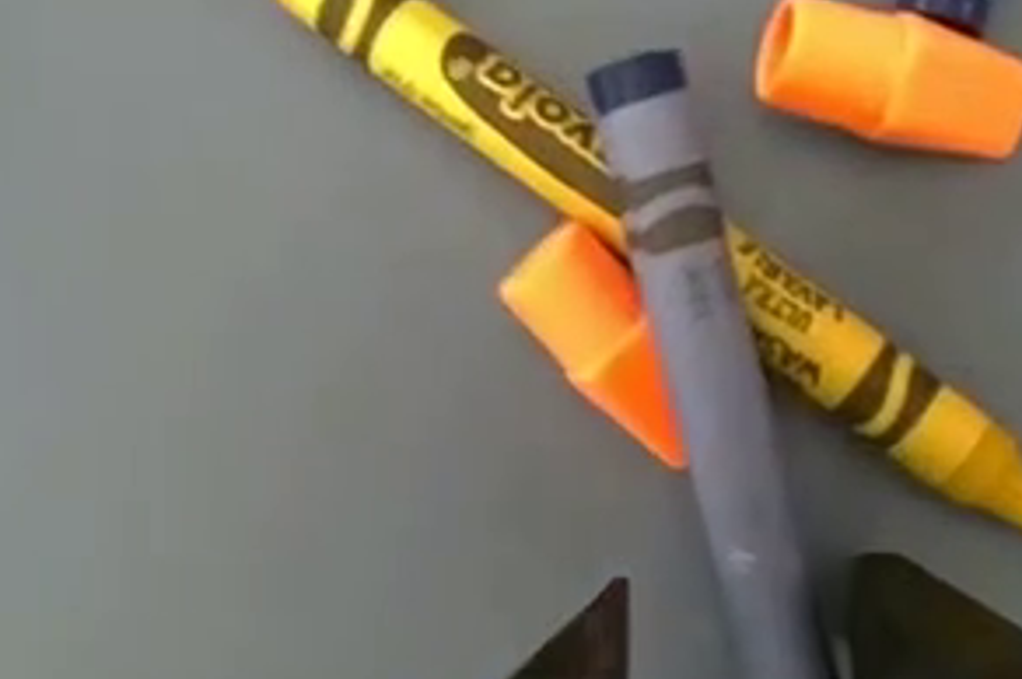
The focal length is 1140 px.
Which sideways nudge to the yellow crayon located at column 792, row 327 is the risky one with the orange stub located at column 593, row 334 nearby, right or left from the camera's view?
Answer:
Left.
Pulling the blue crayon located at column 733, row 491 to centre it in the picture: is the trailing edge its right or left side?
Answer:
Right.
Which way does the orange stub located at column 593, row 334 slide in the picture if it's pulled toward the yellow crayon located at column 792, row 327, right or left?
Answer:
Right.
